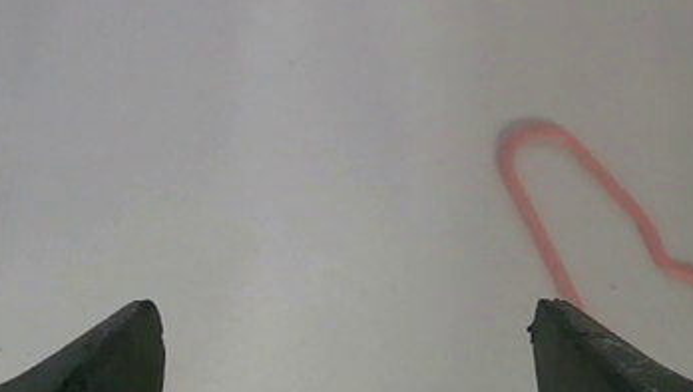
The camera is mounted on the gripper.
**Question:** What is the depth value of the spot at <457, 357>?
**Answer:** 27.6 cm

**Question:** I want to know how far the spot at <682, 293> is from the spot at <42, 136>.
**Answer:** 22.7 cm

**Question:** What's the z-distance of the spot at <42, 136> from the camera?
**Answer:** 26.8 cm

